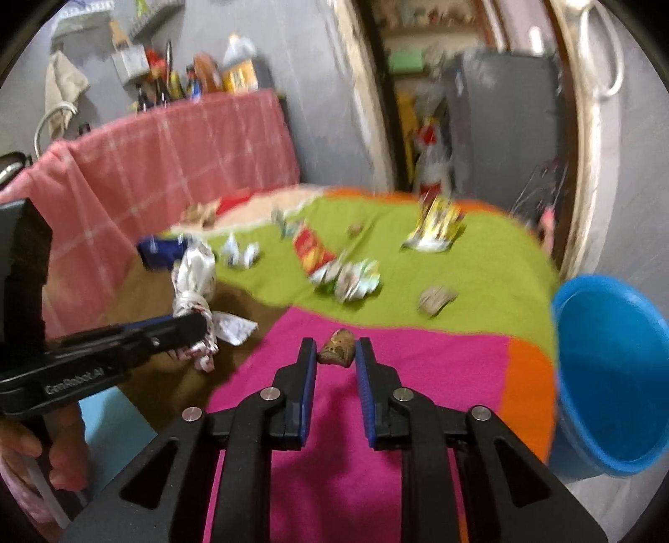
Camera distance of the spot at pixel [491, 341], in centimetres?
roughly 14.5 centimetres
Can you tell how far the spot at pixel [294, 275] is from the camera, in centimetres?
roughly 25.0 centimetres
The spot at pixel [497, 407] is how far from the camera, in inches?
roughly 4.4 inches
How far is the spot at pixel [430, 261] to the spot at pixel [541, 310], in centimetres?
roughly 11.8 centimetres
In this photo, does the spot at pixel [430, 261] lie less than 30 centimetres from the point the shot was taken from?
yes
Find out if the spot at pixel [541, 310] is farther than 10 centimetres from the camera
yes
